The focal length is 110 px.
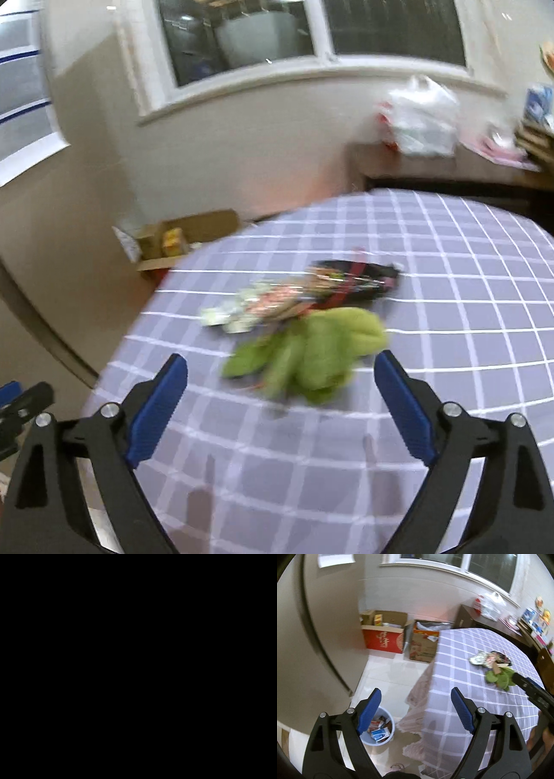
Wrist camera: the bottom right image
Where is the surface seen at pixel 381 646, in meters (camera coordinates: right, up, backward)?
(-0.385, 0.164, -1.129)

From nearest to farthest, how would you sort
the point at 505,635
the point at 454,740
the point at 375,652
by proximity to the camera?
the point at 454,740 < the point at 505,635 < the point at 375,652

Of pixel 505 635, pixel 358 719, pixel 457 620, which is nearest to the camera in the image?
pixel 358 719

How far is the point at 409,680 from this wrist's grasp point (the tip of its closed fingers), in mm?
873

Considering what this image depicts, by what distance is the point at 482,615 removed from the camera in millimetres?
750

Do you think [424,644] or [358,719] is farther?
[424,644]

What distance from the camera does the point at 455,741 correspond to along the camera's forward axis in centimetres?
12.1

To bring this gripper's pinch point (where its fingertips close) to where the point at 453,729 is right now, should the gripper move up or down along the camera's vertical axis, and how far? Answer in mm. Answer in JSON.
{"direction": "down", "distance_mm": 71}

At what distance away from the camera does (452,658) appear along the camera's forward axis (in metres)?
0.232

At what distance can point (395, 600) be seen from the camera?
3.152 ft

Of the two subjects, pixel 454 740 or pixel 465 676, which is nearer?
pixel 454 740

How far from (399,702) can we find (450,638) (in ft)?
2.371

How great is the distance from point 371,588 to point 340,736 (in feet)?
4.629

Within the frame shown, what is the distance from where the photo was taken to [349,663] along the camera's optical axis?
0.696m

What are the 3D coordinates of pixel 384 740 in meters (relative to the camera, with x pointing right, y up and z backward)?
(-0.211, -0.525, -0.543)

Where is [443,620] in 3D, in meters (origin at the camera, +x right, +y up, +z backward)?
(0.286, 0.434, -1.067)

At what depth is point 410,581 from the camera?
31.28 inches

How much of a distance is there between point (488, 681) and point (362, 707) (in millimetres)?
237

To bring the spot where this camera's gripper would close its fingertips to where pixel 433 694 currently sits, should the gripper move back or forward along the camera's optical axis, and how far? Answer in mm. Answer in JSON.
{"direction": "forward", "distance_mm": 37}

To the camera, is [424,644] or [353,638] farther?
[424,644]

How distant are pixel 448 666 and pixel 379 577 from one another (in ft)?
3.573

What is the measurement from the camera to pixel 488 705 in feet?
0.521

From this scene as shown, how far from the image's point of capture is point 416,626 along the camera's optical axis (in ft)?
3.149

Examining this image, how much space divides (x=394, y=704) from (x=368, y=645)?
72.0 centimetres

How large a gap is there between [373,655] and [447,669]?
1075 millimetres

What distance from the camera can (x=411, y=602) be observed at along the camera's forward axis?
96.3 cm

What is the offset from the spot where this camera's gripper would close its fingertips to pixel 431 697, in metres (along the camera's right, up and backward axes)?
(0.024, -0.024, -0.033)
